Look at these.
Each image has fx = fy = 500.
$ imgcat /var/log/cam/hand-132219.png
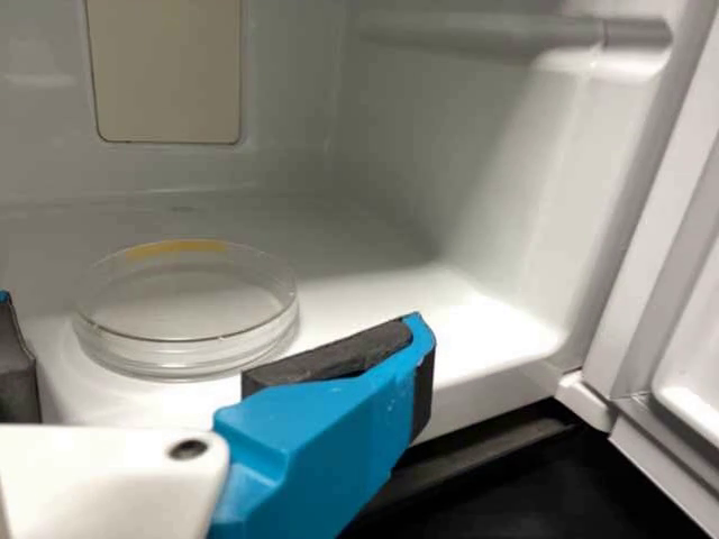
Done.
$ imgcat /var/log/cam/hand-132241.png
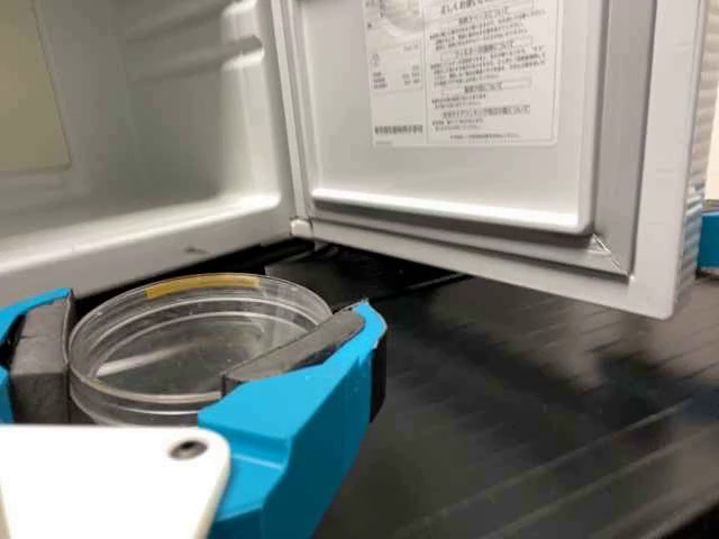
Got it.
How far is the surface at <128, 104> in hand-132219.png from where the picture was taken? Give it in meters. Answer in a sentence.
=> From the lens, the surface at <128, 104> in hand-132219.png is about 0.352 m away.
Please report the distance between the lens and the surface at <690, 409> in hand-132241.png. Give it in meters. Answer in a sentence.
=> By my estimate, the surface at <690, 409> in hand-132241.png is 0.230 m from the camera.
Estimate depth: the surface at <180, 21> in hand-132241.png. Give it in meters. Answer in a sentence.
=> The distance between the lens and the surface at <180, 21> in hand-132241.png is 0.523 m.
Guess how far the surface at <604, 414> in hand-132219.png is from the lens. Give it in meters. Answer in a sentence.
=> From the lens, the surface at <604, 414> in hand-132219.png is about 0.247 m away.
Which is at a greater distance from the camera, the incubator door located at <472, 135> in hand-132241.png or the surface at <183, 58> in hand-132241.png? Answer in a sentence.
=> Of the incubator door located at <472, 135> in hand-132241.png and the surface at <183, 58> in hand-132241.png, the more remote from the camera is the surface at <183, 58> in hand-132241.png.
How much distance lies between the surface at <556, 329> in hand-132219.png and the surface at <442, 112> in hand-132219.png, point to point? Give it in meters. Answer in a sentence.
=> The real-world distance between the surface at <556, 329> in hand-132219.png and the surface at <442, 112> in hand-132219.png is approximately 0.150 m.
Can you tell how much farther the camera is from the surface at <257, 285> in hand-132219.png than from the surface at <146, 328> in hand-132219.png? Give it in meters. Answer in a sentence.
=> The surface at <257, 285> in hand-132219.png is farther from the camera than the surface at <146, 328> in hand-132219.png by 0.044 m.
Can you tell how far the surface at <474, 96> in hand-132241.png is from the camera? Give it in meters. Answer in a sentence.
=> The surface at <474, 96> in hand-132241.png appears at a camera distance of 0.289 m.
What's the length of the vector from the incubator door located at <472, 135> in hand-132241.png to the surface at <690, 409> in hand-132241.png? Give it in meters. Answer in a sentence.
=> The distance from the incubator door located at <472, 135> in hand-132241.png to the surface at <690, 409> in hand-132241.png is 0.178 m.
